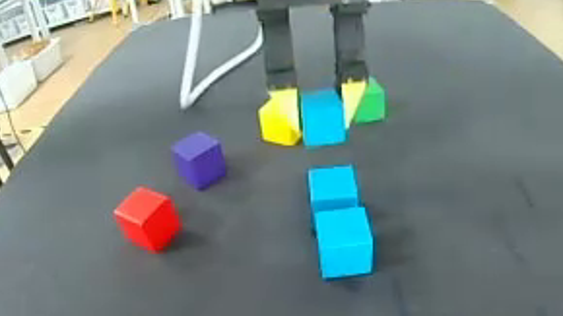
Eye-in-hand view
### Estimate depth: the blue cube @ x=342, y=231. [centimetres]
Around 23.5 cm.

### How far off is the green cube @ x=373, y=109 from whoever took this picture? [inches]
Around 14.4 in.

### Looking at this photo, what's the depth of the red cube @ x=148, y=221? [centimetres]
Around 25.2 cm.

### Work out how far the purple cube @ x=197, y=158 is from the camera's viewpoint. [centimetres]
Around 29.9 cm.

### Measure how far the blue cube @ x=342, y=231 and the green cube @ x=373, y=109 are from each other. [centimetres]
Around 16.6 cm.

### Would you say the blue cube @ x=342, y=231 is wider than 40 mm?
No.

